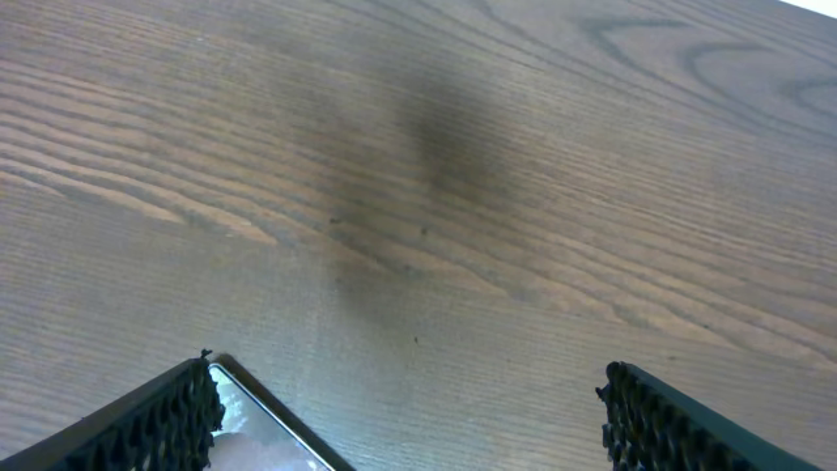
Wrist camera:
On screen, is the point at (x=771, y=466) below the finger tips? yes
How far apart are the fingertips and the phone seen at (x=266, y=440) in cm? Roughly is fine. 20 cm
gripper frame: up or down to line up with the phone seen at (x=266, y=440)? down
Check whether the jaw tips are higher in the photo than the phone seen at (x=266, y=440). yes
